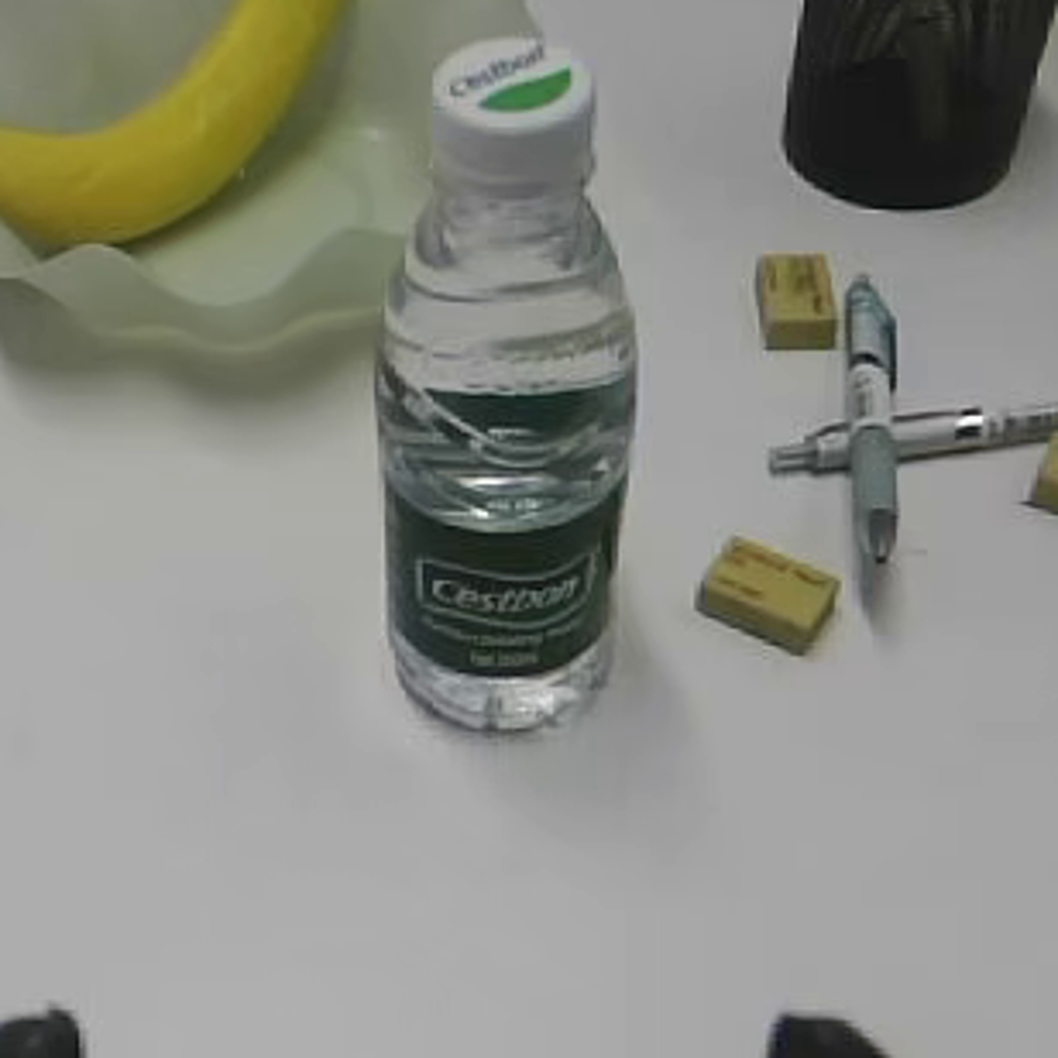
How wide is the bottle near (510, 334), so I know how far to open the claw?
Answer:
5.5cm or so.
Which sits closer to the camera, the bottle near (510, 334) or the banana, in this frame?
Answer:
The closer one is the bottle.
